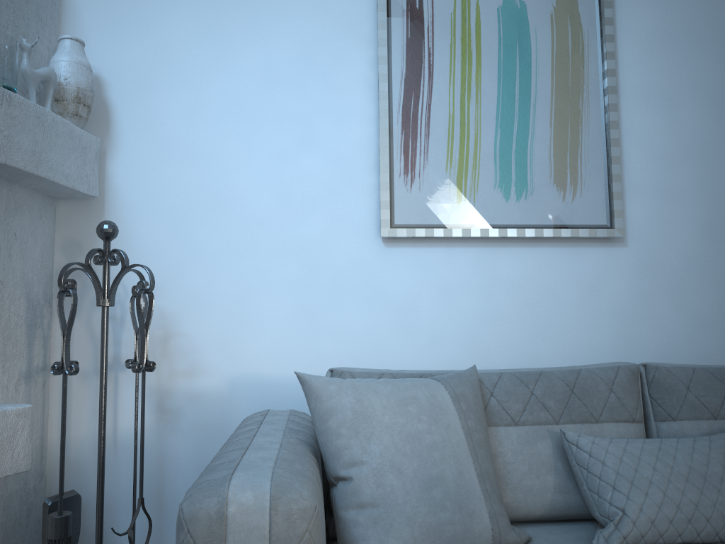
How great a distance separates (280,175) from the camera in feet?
7.98

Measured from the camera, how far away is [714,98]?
8.55 feet

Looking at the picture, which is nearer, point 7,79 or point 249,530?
point 249,530

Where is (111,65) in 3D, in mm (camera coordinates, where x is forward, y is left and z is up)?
(2422, 968, 796)

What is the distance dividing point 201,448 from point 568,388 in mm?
1330

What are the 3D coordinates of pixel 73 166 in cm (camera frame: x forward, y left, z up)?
(217, 100, 37)

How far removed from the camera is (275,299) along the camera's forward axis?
7.83 ft

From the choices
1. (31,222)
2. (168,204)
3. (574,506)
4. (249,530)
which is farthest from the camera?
(168,204)

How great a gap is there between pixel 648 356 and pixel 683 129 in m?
0.95

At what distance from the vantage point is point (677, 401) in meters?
1.82

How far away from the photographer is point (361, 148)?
97.2 inches

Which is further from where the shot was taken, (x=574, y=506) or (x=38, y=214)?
(x=38, y=214)

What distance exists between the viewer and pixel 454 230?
2.43 m

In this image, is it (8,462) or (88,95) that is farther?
(88,95)

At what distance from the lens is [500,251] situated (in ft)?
8.11

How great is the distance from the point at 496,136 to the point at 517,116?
12 centimetres

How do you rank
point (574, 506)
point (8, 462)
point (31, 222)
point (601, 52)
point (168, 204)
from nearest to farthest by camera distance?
1. point (574, 506)
2. point (8, 462)
3. point (31, 222)
4. point (168, 204)
5. point (601, 52)

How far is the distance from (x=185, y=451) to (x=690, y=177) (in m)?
2.26

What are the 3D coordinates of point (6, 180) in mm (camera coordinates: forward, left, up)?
(2035, 1156, 295)

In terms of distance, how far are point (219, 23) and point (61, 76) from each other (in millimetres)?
636

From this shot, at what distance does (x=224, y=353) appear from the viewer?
2.35m

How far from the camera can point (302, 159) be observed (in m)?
2.45

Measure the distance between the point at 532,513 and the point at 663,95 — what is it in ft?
5.99
